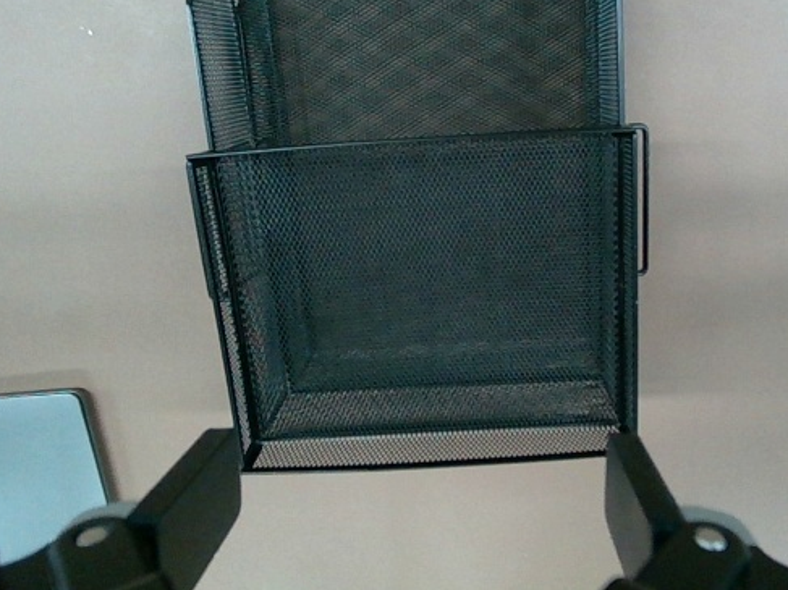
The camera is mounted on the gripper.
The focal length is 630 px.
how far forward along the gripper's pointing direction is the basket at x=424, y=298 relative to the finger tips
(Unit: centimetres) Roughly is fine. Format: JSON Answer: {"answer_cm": 35}
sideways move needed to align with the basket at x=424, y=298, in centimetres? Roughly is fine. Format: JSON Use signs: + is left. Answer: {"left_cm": 2}
